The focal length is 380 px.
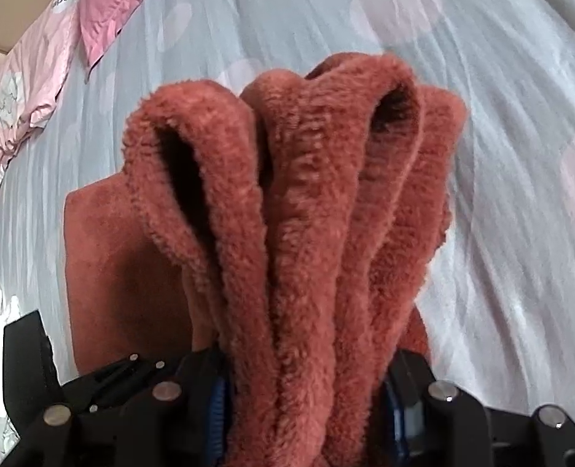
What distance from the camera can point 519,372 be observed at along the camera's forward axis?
16.8cm

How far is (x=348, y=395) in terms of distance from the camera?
79 mm

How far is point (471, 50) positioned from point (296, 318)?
0.696 ft

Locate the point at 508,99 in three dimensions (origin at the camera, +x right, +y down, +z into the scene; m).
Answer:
(0.128, -0.077, 0.183)

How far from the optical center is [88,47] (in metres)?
0.53

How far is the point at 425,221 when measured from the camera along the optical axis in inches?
3.56

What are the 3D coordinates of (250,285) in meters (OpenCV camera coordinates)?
(-0.007, 0.010, 0.073)

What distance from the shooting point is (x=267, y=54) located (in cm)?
29.8

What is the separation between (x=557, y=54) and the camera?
0.536ft

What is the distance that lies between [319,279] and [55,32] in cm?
88.5

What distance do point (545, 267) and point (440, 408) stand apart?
0.472ft

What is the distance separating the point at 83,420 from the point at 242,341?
44 mm

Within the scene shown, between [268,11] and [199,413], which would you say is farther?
[268,11]

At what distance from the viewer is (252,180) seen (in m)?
0.07

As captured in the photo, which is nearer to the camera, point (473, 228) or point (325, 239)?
point (325, 239)

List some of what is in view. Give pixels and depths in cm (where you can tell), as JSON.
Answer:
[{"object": "garment", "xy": [119, 261]}, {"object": "fleece", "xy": [303, 237], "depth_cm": 7.1}]

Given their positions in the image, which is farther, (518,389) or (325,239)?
(518,389)

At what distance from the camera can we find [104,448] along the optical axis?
0.215ft
